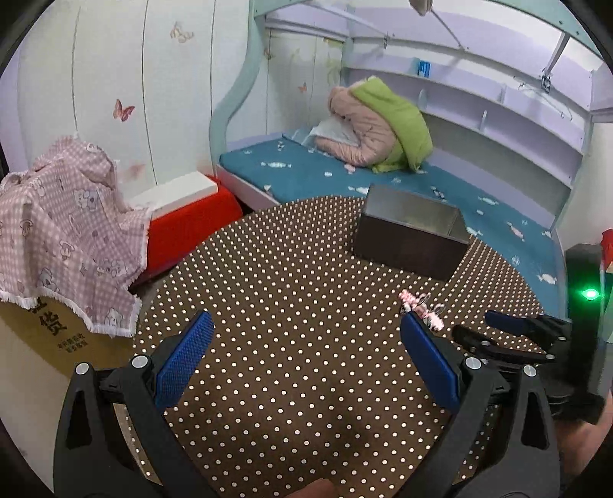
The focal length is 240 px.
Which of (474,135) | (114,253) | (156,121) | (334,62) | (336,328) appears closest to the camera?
(336,328)

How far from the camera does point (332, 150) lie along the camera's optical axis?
1339 mm

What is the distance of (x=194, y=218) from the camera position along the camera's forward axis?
1081mm

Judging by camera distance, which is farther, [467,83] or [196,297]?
[467,83]

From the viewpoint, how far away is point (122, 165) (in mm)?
921

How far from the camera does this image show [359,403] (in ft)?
0.548

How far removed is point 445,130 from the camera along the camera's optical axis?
127.9cm

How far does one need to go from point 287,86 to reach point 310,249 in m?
1.547

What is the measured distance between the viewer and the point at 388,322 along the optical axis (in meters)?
0.232

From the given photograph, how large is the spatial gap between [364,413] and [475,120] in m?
1.663

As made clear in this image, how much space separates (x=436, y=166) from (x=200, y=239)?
1.636 meters

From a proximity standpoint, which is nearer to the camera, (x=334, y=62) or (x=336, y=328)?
(x=336, y=328)

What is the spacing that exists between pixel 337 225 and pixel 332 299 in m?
0.142

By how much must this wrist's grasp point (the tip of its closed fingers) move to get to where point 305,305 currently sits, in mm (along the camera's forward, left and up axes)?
(116, 1, -28)

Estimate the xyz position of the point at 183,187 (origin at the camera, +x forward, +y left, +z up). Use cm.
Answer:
(110.0, 65.4, 31.2)

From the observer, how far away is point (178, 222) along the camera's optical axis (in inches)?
40.15

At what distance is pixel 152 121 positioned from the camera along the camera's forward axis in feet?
3.033

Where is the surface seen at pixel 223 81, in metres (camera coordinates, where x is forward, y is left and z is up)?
(1.071, 0.486, 0.969)

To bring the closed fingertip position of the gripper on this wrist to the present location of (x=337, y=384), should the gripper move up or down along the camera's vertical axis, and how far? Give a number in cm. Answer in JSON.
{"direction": "down", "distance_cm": 8.7}

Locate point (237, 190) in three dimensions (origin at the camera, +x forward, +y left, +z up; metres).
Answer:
(1.236, 0.383, 0.310)

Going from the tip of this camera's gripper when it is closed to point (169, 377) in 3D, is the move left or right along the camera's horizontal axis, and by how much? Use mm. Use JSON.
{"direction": "left", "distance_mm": 48}

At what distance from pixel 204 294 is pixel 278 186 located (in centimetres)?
86.5

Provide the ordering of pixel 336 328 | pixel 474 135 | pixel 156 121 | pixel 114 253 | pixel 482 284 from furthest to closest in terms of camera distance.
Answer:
pixel 474 135, pixel 156 121, pixel 114 253, pixel 482 284, pixel 336 328

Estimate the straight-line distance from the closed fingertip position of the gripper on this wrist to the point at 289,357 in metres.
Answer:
0.099

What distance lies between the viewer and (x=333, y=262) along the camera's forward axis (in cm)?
29.8

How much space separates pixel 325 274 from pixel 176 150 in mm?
1286

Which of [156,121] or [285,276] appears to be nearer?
[285,276]
